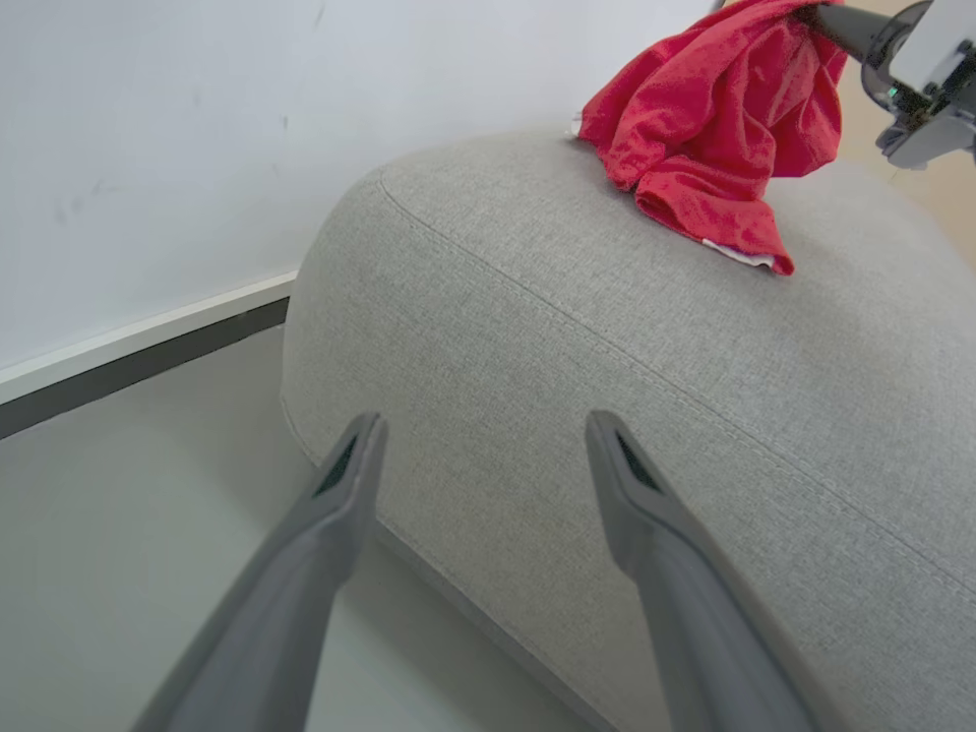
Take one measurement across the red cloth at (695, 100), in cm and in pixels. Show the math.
Actual size ~ 15.1 cm
Opposite edges: (619, 73), (835, 151)
Size in pixels = sqrt((835 - 619)**2 + (151 - 73)**2) = 230 px
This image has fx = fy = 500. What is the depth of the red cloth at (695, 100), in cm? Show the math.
Depth = focal length * actual size / size in pixels = 500 * 15.1 / 230 = 32.8 cm
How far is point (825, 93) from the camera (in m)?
0.309
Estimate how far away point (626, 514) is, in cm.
8.2
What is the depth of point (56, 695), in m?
0.328
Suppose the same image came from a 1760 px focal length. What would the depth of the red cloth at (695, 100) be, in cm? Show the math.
Depth = focal length * actual size / size in pixels = 1760 * 15.1 / 230 = 115.5 cm
